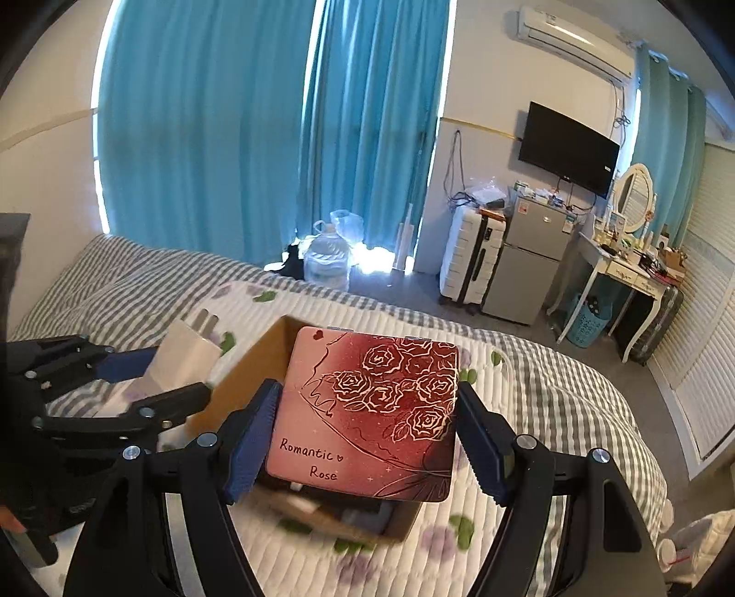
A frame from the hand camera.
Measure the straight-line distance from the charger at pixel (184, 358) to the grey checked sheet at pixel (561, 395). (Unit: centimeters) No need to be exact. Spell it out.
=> forty-eight centimetres
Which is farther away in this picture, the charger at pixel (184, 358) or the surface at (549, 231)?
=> the surface at (549, 231)
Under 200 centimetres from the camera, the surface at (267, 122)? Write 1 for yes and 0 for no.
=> 1
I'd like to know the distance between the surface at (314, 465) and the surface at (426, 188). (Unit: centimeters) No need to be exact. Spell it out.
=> two hundred three centimetres
